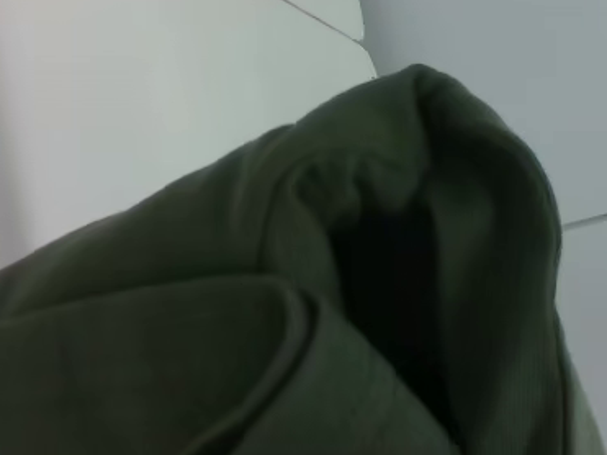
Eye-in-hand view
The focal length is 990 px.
The image puts the spot at (151, 33) at a depth of 0.528 meters.
The depth at the spot at (156, 28) is 0.535 meters.
From the viewpoint of this photo, the spot at (10, 166) is 0.400 meters away.
Measured from the camera, the spot at (112, 117) is 0.474 meters away.
The z-distance from the camera to the spot at (586, 18) is 0.790 meters.
The camera is separated from the spot at (110, 185) by 0.458 meters.
